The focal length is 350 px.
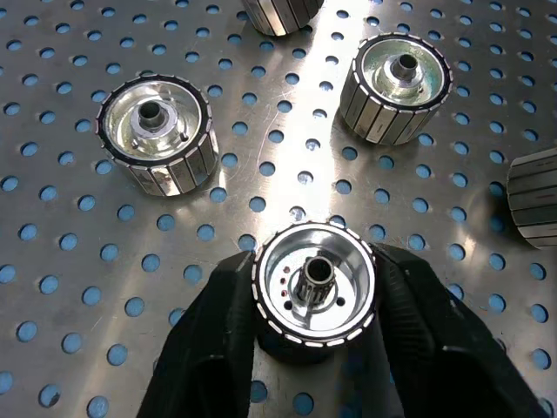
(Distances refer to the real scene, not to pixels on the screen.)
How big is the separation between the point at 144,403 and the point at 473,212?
13.0 cm

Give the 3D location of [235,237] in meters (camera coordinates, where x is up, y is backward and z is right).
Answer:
(-0.009, -0.126, -0.016)

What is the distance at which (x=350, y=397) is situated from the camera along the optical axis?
109mm

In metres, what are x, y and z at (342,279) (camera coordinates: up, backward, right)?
(-0.021, -0.105, 0.019)

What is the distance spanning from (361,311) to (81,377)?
0.09 meters

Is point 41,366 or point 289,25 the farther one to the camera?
point 289,25

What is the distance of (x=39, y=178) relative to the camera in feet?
0.42

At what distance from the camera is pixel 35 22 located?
0.16 m

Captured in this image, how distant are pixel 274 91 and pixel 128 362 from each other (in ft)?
0.39

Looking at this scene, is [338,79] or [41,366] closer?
[41,366]

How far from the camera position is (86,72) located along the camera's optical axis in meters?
0.15

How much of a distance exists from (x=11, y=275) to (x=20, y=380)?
34 millimetres

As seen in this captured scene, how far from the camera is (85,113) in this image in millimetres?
141

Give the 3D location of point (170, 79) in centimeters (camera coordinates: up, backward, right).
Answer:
(4.6, -12.0, -3.8)

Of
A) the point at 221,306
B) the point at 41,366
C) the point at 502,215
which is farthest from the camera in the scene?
the point at 502,215

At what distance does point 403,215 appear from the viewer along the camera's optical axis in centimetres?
13.2

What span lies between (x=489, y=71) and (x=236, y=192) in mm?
133

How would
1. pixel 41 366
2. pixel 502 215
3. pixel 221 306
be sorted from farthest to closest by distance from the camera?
pixel 502 215
pixel 41 366
pixel 221 306

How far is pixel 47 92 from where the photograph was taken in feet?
0.47

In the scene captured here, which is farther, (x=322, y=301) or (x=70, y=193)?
(x=70, y=193)

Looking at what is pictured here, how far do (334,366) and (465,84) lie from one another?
0.14 m

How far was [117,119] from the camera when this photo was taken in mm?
115

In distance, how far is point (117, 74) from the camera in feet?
0.49
